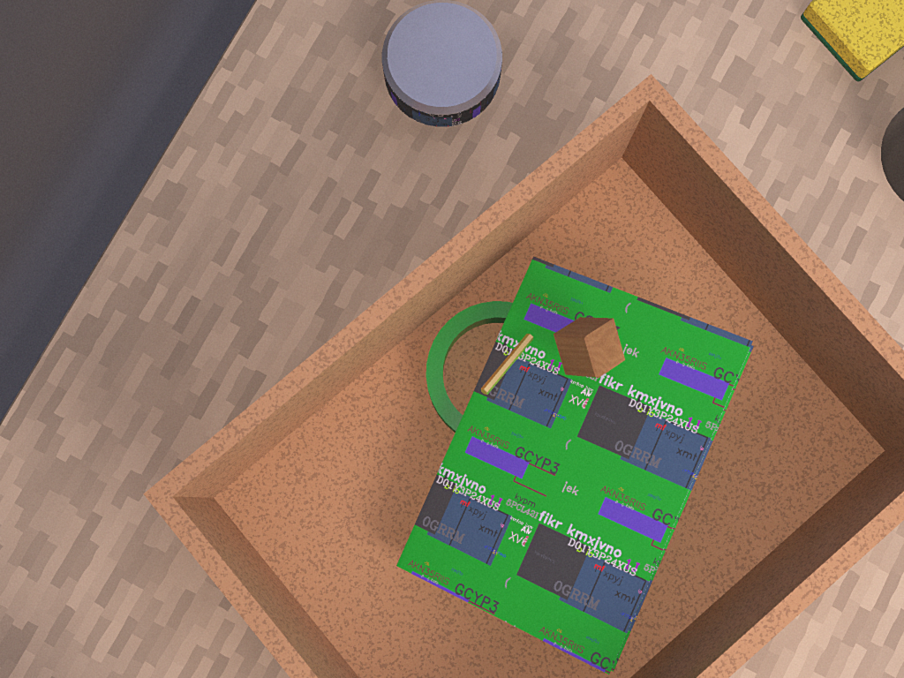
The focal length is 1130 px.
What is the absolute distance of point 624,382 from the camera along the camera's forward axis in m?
0.720

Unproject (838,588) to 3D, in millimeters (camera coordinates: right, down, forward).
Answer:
(264, 171, 775)

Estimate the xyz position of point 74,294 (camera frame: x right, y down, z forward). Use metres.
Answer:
(-0.298, -0.035, 0.895)

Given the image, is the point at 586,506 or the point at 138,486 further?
the point at 138,486

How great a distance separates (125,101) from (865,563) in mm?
611

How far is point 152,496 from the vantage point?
66.5cm

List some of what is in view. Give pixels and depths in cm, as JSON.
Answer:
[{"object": "can", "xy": [441, 63], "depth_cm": 79.3}, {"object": "cube", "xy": [589, 347], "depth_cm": 68.7}]

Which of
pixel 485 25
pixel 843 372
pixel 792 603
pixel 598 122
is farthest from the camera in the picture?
pixel 485 25

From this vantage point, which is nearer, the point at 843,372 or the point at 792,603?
the point at 792,603

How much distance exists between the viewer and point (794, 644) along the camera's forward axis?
77.0 centimetres

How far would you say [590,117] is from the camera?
824 mm

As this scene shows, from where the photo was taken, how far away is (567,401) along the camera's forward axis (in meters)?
0.729

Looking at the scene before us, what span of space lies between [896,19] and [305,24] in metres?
0.426

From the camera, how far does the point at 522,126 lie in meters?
0.823

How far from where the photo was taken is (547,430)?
72.9 cm

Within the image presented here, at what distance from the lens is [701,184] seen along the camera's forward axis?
72.6 cm

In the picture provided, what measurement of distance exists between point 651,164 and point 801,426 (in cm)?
21.0

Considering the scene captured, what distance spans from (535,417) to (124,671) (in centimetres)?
32.8
